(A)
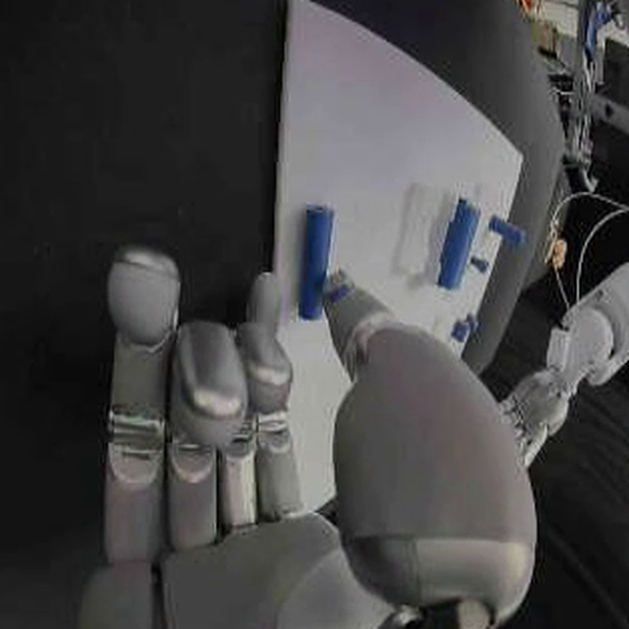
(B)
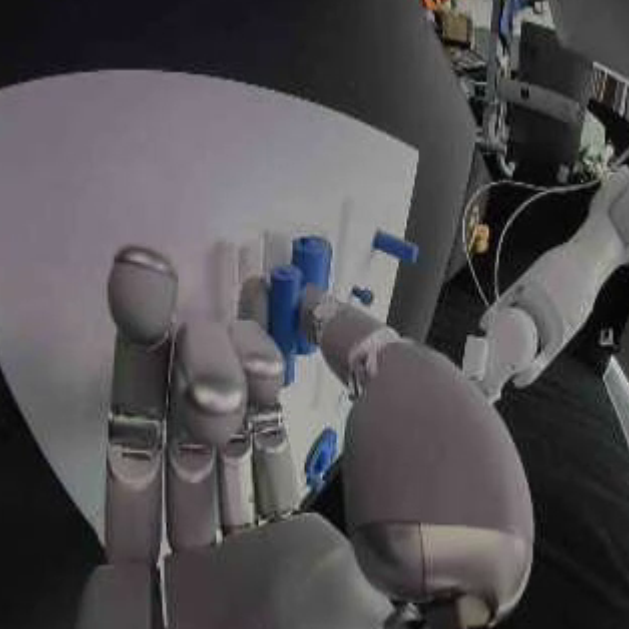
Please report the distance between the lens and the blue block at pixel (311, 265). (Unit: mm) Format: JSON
{"value_mm": 158}

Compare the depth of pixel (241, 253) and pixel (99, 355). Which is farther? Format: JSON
{"value": "pixel (241, 253)"}

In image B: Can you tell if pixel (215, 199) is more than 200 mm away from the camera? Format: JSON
{"value": false}

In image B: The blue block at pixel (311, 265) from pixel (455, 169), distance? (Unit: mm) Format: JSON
{"value_mm": 484}

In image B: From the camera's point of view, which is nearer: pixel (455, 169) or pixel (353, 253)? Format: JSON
{"value": "pixel (353, 253)"}

